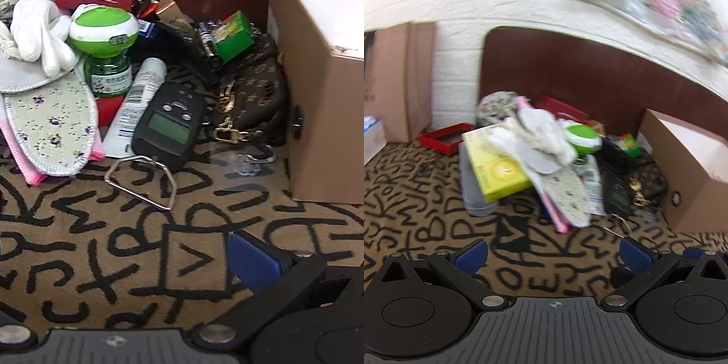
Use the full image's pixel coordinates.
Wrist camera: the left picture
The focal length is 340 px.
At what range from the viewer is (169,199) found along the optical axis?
9.82 inches

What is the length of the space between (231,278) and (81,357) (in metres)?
0.16

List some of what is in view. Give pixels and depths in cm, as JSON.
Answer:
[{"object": "green-capped bottle", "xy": [104, 32], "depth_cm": 26.5}, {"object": "brown patterned pouch", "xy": [251, 100], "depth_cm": 28.6}, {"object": "white tube", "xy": [134, 100], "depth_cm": 31.4}, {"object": "green battery pack", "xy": [232, 34], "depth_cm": 33.2}, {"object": "black hanging scale", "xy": [169, 123], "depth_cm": 27.5}, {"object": "letter-patterned tablecloth", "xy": [153, 243], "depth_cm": 21.9}]

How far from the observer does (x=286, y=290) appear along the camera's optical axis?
0.263 feet

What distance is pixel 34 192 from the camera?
0.24 metres

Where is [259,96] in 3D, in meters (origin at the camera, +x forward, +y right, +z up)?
(0.283, 0.067, 0.070)

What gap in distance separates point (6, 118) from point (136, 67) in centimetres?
16.2

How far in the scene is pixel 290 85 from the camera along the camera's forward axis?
0.28 meters

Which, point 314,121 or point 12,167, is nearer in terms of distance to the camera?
point 314,121

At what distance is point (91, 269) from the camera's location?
203 millimetres

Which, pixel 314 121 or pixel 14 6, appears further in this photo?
pixel 14 6

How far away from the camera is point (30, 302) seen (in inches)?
7.10

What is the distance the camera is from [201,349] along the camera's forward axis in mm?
59

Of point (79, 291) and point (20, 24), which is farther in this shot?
point (20, 24)

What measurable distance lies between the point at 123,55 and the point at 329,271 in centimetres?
27.6

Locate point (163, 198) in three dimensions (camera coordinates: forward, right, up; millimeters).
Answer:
(250, -13, -11)

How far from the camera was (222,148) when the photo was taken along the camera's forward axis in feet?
0.96

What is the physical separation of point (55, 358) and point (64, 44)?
261 mm
